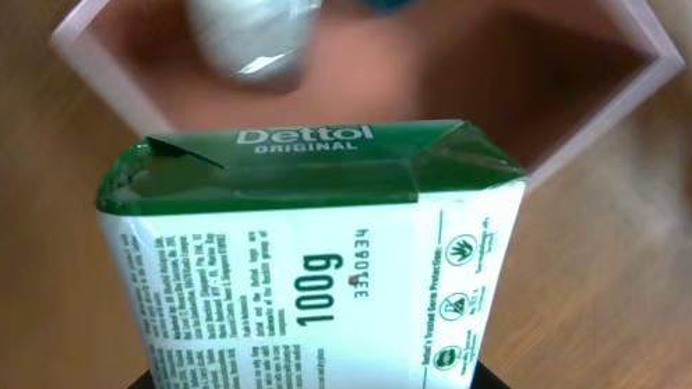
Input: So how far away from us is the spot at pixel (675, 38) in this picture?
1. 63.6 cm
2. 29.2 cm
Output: 2.
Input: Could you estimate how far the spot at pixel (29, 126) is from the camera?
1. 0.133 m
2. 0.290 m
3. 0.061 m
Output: 2.
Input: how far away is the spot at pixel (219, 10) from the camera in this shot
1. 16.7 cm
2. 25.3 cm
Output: 1.
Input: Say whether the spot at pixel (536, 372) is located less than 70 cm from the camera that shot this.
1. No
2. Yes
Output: 2.
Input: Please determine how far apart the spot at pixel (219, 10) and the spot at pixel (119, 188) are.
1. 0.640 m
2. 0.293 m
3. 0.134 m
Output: 3.
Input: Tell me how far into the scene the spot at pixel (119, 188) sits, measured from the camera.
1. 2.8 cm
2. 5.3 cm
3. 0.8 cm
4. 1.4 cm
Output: 2.
